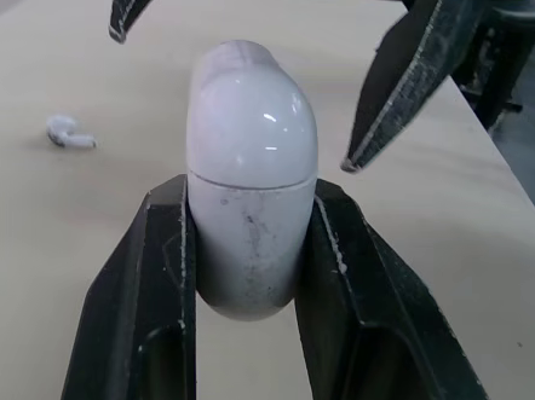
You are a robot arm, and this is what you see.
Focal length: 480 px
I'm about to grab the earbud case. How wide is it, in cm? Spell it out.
two centimetres

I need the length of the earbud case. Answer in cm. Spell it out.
five centimetres

